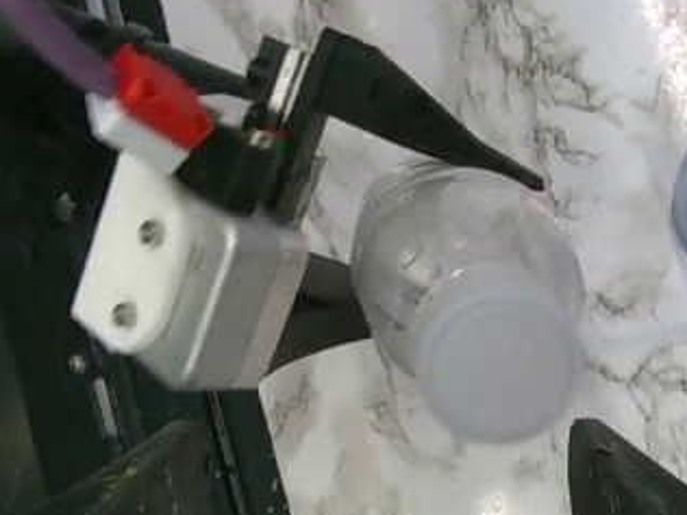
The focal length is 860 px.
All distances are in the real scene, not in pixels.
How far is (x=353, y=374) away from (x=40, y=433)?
0.216 metres

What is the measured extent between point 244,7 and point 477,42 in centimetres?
14.2

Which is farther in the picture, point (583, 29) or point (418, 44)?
point (418, 44)

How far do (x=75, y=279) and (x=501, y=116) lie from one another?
11.00 inches

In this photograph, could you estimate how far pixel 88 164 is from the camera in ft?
0.879

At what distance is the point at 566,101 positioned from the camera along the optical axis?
43.6 centimetres

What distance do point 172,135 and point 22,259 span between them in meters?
0.420

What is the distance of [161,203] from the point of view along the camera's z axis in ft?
0.627

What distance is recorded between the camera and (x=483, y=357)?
15.4cm

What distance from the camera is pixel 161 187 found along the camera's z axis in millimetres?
191

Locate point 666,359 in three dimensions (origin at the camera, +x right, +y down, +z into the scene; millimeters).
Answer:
(160, 50, 409)

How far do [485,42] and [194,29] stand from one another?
0.583 ft

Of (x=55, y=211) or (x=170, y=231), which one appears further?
(x=55, y=211)

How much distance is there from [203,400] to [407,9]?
0.253 meters

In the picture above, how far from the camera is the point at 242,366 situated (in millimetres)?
197

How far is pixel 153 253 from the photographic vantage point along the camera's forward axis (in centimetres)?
19.2

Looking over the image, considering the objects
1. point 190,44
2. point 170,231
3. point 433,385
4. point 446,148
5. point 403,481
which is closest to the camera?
point 433,385

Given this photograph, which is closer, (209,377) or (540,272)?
(540,272)

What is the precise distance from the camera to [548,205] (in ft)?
1.430

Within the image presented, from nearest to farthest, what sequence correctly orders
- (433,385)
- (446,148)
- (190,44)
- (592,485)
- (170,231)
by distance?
(592,485) → (433,385) → (170,231) → (446,148) → (190,44)

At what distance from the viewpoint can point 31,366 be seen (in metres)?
0.553

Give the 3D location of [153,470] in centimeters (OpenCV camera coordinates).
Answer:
(-2.6, 3.0, 12.0)

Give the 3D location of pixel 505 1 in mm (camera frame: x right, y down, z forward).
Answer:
(85, -134, 452)
